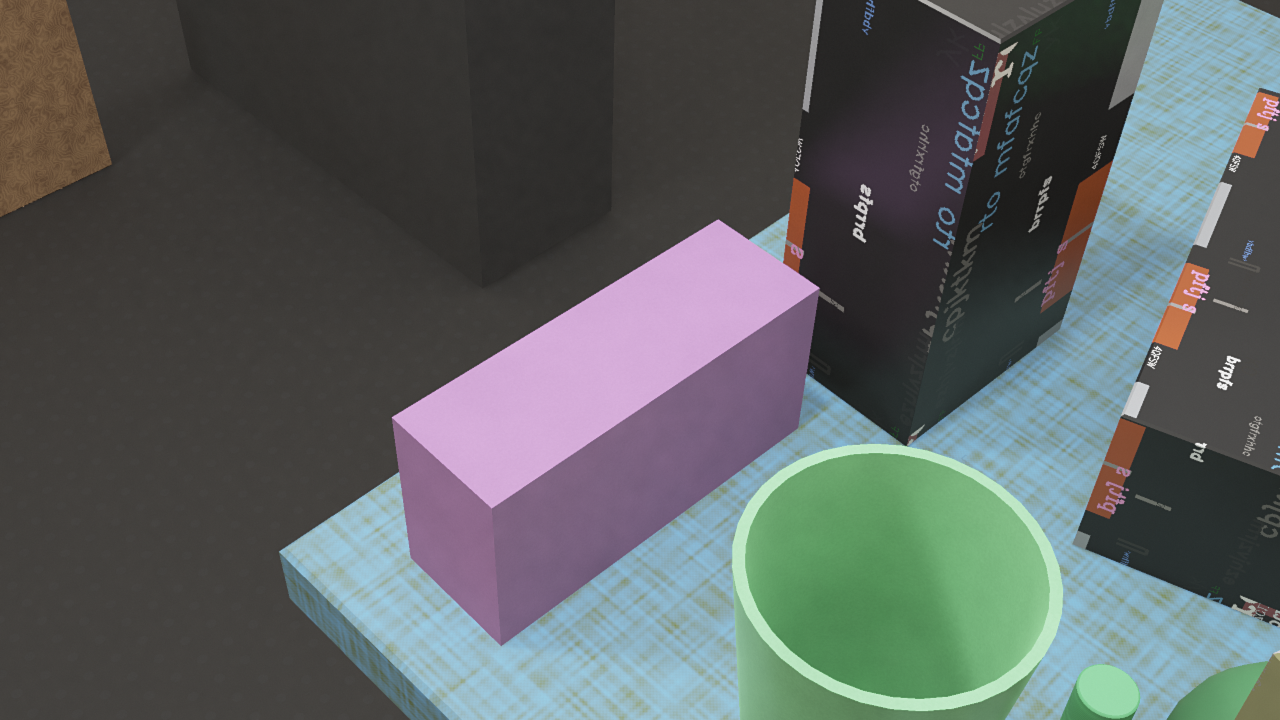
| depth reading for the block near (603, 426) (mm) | 438 |
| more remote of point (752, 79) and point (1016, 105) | point (752, 79) |
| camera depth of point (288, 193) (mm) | 1838 |
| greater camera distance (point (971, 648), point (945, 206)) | point (945, 206) |
